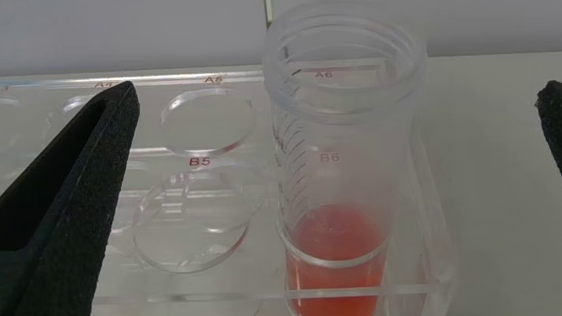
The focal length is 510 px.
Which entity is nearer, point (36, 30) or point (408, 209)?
point (408, 209)

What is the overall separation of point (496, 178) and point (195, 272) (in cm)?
14.9

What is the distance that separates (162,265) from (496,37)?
233 mm

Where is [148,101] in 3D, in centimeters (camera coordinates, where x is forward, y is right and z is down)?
(28.2, -7.3, -3.2)

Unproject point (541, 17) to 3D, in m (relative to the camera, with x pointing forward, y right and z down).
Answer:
(0.290, 0.156, -0.084)

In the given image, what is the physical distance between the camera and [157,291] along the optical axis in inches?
8.07

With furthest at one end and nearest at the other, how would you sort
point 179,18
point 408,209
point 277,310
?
point 179,18
point 408,209
point 277,310

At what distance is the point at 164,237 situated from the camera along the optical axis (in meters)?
0.218

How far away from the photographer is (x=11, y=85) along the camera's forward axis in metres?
0.304

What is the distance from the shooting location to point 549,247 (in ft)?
0.716

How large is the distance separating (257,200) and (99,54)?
14.7cm

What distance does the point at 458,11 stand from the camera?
28.6cm

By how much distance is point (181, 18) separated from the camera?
283mm

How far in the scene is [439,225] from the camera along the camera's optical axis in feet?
0.728

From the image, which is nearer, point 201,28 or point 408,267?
point 408,267

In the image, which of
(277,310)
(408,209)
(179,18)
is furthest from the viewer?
(179,18)

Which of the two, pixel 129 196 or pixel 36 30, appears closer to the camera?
pixel 129 196

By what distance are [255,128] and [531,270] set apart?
0.463ft

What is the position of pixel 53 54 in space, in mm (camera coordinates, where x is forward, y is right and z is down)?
(300, -135, -62)

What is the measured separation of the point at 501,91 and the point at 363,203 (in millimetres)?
202

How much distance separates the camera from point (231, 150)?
0.248 m

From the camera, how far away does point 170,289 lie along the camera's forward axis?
0.205 metres

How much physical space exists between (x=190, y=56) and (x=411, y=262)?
6.90 inches
